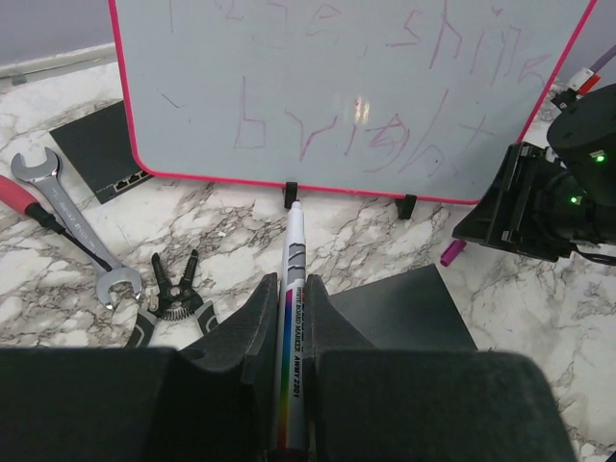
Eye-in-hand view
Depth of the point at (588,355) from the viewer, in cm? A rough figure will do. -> 42 cm.
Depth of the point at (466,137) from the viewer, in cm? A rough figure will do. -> 41 cm.
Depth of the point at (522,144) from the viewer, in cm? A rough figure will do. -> 35 cm.
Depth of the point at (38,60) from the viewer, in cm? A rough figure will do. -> 50 cm.
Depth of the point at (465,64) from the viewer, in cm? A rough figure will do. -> 36 cm.
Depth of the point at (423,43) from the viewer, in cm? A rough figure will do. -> 35 cm.
